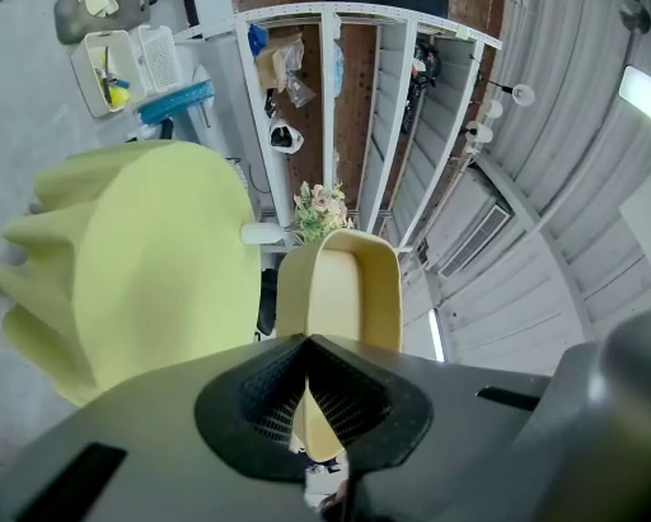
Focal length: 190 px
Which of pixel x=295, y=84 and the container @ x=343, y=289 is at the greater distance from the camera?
pixel x=295, y=84
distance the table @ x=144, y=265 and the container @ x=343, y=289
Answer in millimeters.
~271 mm
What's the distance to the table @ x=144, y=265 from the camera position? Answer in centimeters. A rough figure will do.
~20 cm
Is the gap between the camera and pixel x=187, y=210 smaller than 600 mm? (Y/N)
Y
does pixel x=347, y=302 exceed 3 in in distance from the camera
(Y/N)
Y
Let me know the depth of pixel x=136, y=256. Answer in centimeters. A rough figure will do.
~19 cm
